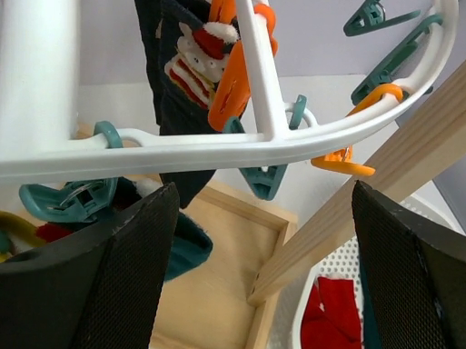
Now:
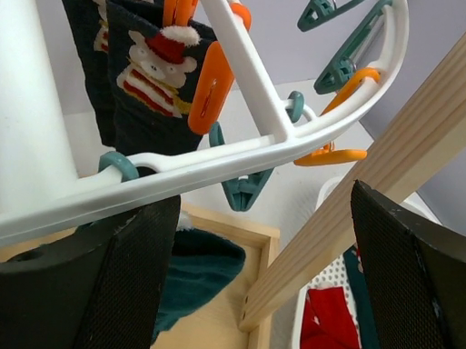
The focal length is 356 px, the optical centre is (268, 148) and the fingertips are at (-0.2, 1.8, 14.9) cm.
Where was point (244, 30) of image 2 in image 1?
[265, 32]
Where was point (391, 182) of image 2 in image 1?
[392, 178]
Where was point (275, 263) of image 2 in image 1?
[287, 244]
